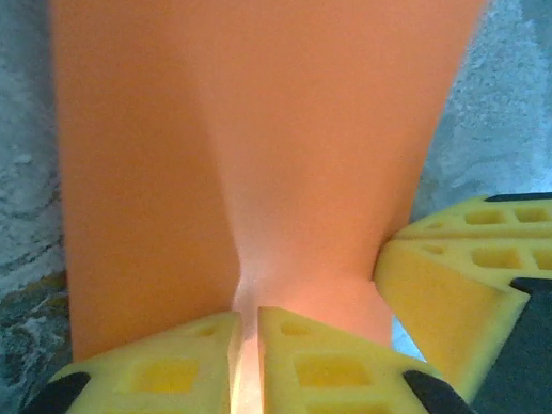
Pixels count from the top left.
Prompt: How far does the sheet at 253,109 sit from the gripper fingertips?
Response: 5.0 centimeters.

